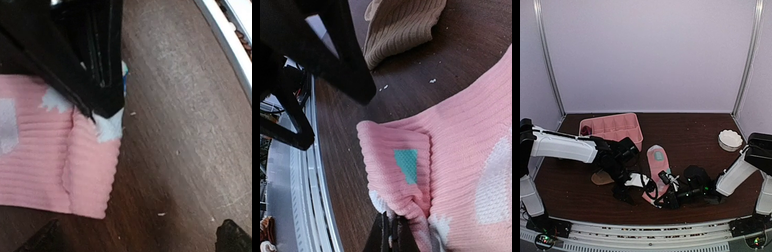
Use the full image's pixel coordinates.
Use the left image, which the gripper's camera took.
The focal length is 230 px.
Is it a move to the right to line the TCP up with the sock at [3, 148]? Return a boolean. False
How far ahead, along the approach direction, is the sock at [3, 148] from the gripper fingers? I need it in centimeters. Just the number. 4.4
